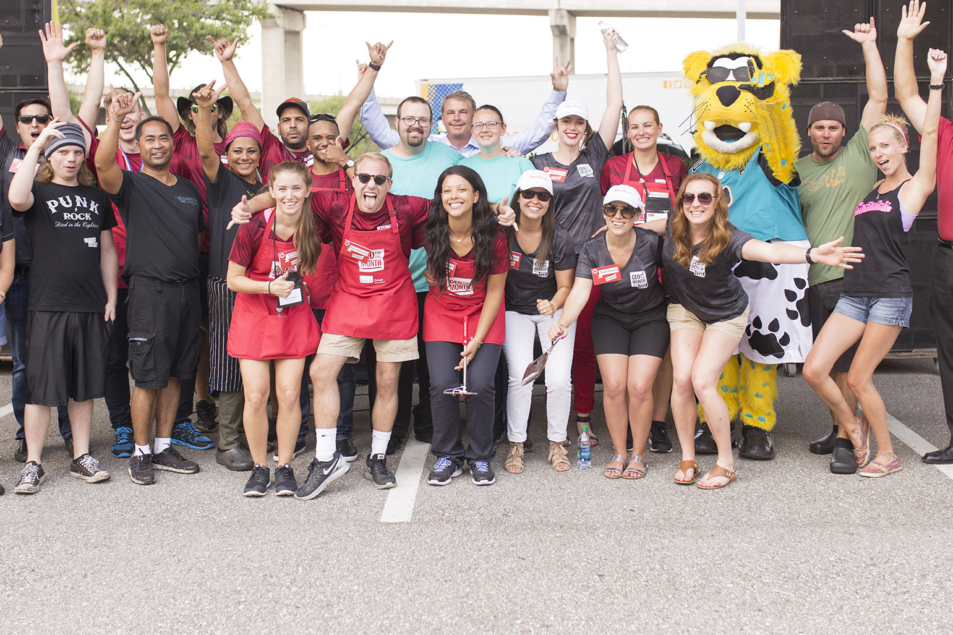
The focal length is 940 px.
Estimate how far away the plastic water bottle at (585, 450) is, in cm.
499.2
